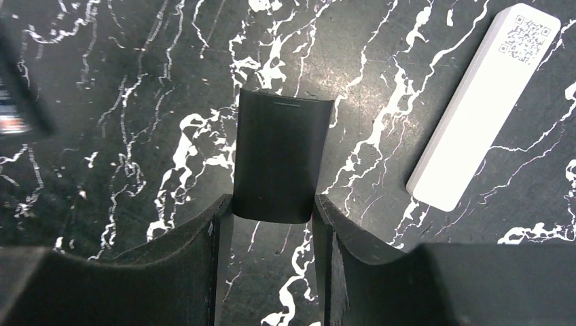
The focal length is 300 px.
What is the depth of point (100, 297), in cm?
4.7
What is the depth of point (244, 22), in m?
0.225
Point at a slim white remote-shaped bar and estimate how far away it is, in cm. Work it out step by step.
Position in the image: (522, 30)
Opposite edges: (456, 91), (505, 119)
Span in pixels = sqrt((505 - 456)^2 + (119 - 91)^2) = 56 px
Actual span ≈ 3.9 cm
Distance from the camera = focal length * actual span / span in pixels = 300 * 3.9 / 56 = 20.9 cm
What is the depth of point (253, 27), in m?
0.226
